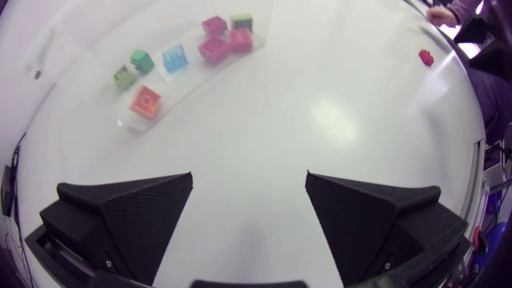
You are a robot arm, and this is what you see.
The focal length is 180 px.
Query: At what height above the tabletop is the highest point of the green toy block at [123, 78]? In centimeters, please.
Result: 9.4
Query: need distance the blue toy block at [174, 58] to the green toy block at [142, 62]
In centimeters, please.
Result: 3.6
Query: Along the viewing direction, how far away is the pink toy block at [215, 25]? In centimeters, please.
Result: 16.2
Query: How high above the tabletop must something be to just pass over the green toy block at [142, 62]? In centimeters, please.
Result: 10.0
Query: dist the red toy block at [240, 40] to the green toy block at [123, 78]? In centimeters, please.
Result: 14.6
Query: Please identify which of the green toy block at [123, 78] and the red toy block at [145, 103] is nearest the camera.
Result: green toy block
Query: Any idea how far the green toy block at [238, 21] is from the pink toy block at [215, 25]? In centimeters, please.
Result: 3.2
